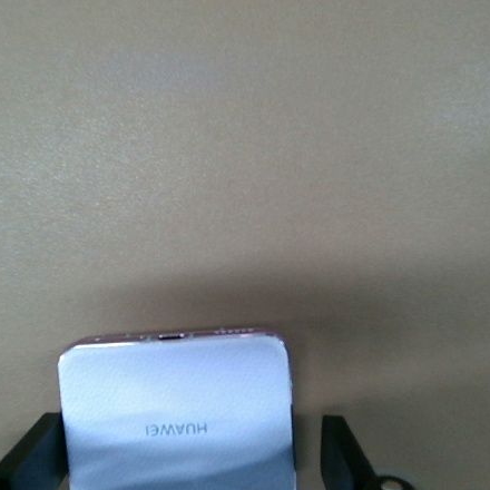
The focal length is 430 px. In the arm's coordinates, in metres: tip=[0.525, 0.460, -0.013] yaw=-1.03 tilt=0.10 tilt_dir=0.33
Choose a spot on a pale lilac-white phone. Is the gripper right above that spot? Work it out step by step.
Pale lilac-white phone: pixel (177, 423)
Spot straight below the gripper: (199, 425)
Error right in the picture: about -0.005 m
Error up in the picture: about 0.013 m
Picture right, in the arm's axes = (cos(yaw), sin(yaw)) = (cos(-1.03), sin(-1.03)) = (0.515, -0.857)
Picture up, in the arm's axes = (-sin(yaw), cos(yaw)) = (0.857, 0.515)
Move = error right * picture right + error up * picture up = -0.005 * (0.515, -0.857) + 0.013 * (0.857, 0.515) = (0.009, 0.011) m
New position = tip + move = (0.525, 0.460) + (0.009, 0.011) = (0.534, 0.471) m
Distance to move = sqrt(0.009^2 + 0.011^2) = 0.014 m
Lined up (within 0.02 m)? 0.014 < 0.02, so yes
